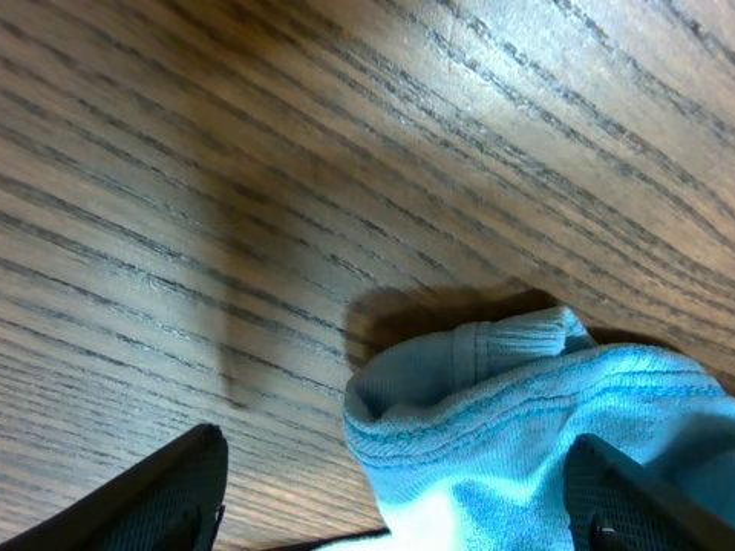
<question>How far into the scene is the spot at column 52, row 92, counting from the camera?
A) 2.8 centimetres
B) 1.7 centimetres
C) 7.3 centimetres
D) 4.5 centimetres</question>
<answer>C</answer>
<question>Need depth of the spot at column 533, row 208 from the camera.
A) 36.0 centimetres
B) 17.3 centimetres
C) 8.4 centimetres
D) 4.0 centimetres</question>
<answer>C</answer>
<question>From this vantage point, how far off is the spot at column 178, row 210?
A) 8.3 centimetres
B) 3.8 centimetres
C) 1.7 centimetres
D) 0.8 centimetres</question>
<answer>A</answer>
